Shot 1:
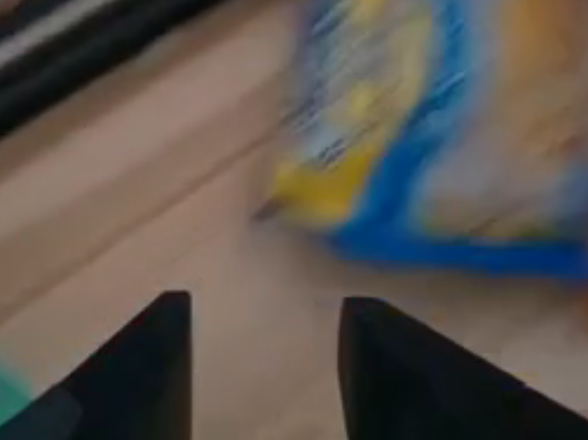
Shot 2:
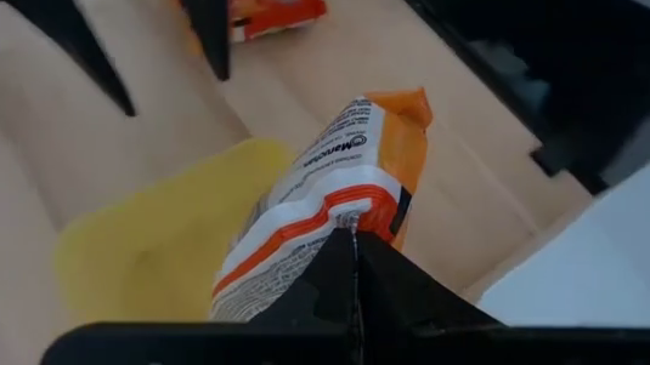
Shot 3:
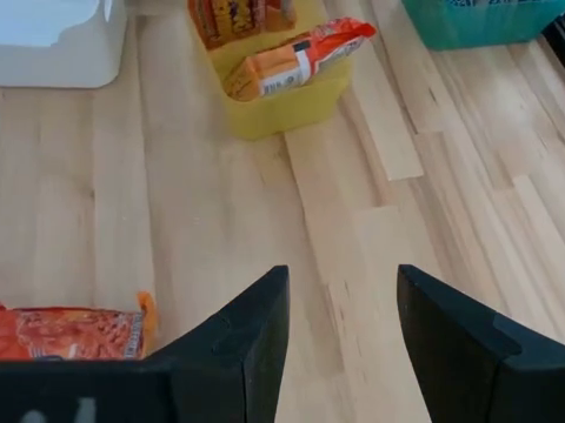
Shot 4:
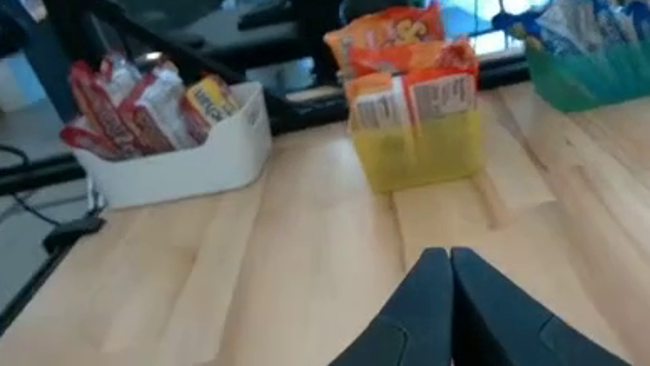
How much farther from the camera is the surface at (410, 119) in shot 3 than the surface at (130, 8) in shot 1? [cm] 11.6
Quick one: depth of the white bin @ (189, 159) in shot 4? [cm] 60.2
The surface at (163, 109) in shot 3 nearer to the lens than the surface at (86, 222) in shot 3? No
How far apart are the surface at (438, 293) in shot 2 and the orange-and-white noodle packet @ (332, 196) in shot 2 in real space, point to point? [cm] 5.0
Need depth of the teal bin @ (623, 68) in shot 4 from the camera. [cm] 54.5
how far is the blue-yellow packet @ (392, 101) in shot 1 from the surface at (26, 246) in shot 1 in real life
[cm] 14.5
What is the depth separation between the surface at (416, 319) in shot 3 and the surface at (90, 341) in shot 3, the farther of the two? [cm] 17.9
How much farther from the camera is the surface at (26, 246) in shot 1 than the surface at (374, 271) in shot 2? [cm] 19.8
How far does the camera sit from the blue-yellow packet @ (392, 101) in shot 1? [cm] 27.7
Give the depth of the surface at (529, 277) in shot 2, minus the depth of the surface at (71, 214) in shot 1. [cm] -4.4
